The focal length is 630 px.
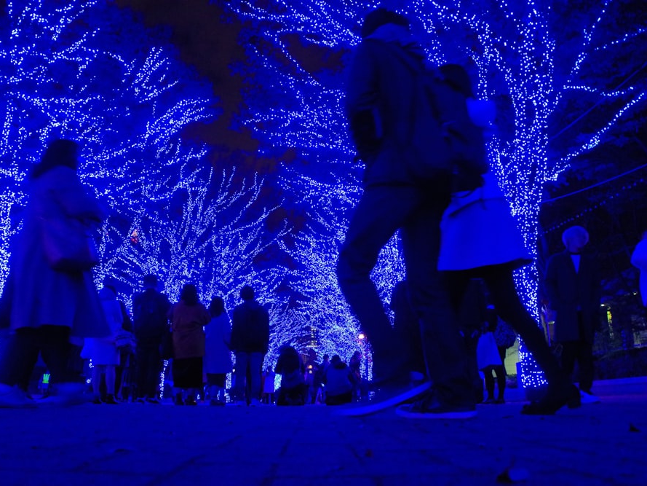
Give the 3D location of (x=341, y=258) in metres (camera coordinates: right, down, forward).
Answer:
(0.10, 0.09, 3.58)

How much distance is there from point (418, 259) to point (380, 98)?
37.7 inches

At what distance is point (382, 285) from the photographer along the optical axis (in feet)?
58.8

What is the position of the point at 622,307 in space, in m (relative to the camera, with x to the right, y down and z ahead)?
(9.30, 2.01, 19.65)

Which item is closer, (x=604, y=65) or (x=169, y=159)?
(x=604, y=65)

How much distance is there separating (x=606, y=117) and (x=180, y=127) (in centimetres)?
1080

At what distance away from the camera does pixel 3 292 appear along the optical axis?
5.07m

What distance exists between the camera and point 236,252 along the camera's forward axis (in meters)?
24.3

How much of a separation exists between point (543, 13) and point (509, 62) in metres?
0.92

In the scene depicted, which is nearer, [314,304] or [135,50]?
[135,50]

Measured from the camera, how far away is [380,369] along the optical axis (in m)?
3.50

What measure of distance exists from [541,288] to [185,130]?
35.0ft

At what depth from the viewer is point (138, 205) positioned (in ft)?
60.2

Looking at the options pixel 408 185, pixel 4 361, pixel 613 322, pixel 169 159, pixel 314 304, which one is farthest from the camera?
pixel 314 304

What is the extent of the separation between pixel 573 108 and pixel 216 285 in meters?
14.3

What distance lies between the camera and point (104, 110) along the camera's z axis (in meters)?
13.5

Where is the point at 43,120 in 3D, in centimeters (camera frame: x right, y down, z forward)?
(-566, -247, 1267)

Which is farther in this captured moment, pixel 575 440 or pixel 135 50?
pixel 135 50

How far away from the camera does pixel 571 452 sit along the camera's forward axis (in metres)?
1.86

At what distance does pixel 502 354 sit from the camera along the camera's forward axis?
33.1ft

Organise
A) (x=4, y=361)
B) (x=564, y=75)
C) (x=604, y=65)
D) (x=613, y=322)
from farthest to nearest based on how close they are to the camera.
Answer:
(x=613, y=322)
(x=604, y=65)
(x=564, y=75)
(x=4, y=361)

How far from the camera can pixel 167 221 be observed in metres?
22.1

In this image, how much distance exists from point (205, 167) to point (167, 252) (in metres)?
3.29
